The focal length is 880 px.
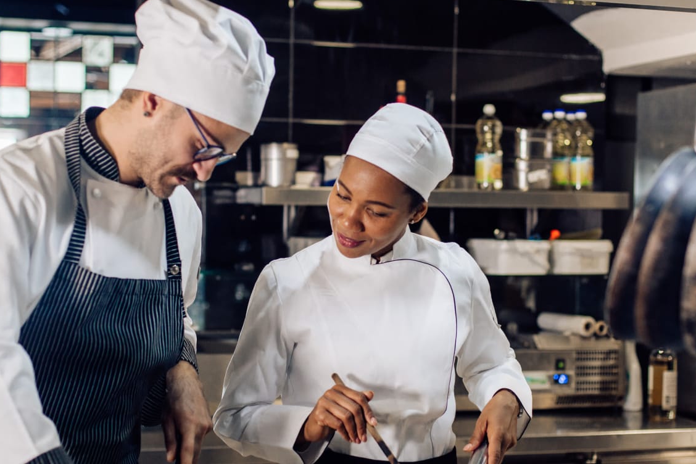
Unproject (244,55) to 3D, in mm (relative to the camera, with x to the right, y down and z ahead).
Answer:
(-165, -280, 1402)

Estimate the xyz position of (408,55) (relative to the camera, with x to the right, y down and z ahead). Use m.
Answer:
(0.27, -0.78, 3.92)

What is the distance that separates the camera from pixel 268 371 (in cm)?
173

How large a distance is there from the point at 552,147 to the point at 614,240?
2.00 ft

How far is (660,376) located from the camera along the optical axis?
3425mm

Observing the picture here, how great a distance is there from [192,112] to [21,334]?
420 millimetres

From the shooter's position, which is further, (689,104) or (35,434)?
(689,104)

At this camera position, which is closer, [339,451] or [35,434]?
[35,434]

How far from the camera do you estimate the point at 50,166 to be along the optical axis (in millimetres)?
1367

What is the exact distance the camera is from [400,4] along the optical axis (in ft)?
12.8

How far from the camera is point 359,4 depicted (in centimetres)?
384

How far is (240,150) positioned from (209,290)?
621 millimetres

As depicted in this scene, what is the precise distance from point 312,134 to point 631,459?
1.82 metres

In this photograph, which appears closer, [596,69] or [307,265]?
[307,265]

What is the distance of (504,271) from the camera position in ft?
11.9

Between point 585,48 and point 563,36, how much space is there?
11 centimetres

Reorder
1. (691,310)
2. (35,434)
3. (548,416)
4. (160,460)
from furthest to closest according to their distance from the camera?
(548,416) → (160,460) → (35,434) → (691,310)

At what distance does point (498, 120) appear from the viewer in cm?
393

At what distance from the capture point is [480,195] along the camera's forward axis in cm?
349

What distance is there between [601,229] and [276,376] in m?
2.65

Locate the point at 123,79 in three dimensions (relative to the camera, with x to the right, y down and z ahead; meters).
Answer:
(-1.49, -1.01, 5.88)

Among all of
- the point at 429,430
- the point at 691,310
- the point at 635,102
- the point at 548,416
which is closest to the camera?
the point at 691,310

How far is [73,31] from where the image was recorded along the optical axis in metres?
5.81
